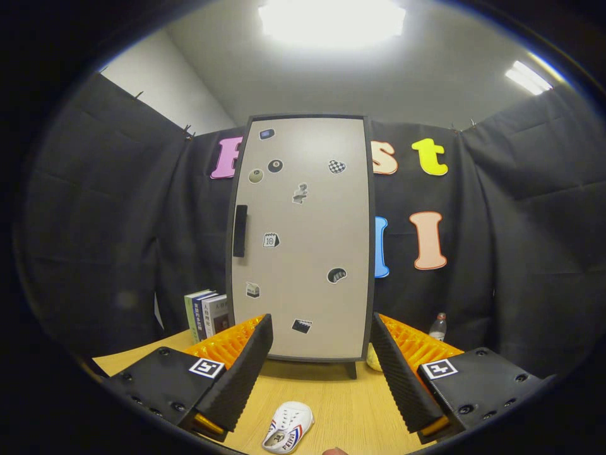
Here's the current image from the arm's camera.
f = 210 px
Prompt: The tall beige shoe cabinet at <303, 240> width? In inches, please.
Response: It's about 14.5 inches across.

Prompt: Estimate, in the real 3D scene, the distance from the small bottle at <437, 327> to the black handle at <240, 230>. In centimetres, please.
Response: Straight line: 73.0 centimetres.

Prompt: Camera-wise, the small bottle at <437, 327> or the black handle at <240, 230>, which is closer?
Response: The black handle is closer to the camera.

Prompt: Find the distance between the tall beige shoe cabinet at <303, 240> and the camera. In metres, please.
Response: Its depth is about 0.503 metres.

